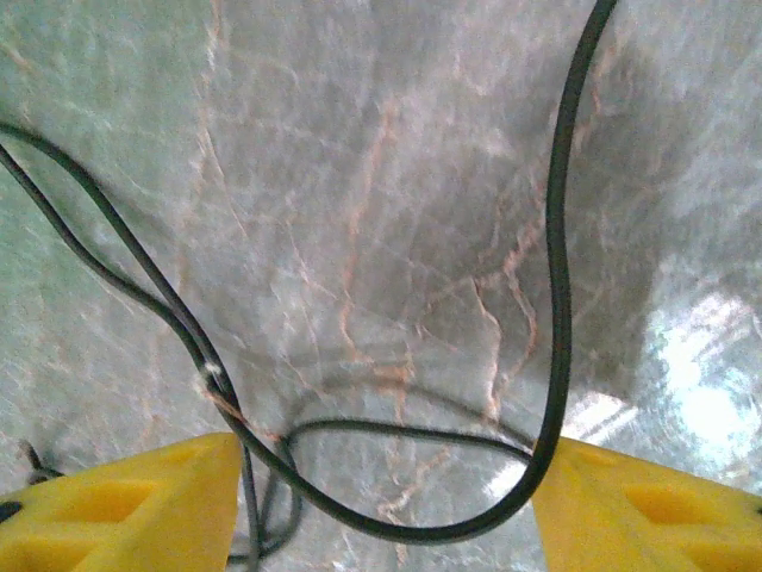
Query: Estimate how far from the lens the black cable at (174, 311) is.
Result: About 5.6 inches from the camera.
